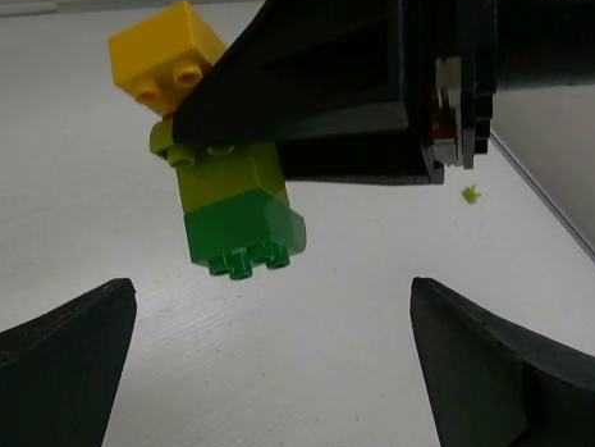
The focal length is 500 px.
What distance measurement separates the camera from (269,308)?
15.97 inches

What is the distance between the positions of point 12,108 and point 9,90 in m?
0.020

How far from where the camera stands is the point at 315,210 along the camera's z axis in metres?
0.486

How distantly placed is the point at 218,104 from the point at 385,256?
0.359 metres

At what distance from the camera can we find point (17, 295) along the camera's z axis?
0.327 meters

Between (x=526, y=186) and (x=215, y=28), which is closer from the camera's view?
(x=215, y=28)

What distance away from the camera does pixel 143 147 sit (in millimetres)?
437

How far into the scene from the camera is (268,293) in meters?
0.412

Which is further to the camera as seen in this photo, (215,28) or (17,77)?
(215,28)

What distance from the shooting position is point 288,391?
37.5 cm

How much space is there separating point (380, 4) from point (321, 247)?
0.331m

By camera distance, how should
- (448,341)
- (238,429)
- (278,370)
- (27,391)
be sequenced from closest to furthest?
(27,391) → (448,341) → (238,429) → (278,370)

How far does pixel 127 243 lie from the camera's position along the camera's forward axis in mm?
382

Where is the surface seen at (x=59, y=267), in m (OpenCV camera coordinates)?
(-0.168, 0.031, 0.349)

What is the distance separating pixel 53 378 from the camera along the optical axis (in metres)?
0.098

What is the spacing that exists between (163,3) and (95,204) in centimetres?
28.6

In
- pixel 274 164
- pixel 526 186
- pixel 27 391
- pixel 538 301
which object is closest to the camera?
pixel 27 391

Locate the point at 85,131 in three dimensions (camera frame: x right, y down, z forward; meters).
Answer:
(-0.179, -0.078, 0.420)

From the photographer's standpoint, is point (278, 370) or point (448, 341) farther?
point (278, 370)

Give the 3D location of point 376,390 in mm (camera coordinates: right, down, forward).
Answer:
(65, 137, 409)

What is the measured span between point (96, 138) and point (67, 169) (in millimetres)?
42

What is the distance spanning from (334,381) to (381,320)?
80mm

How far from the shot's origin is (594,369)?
7.8 cm
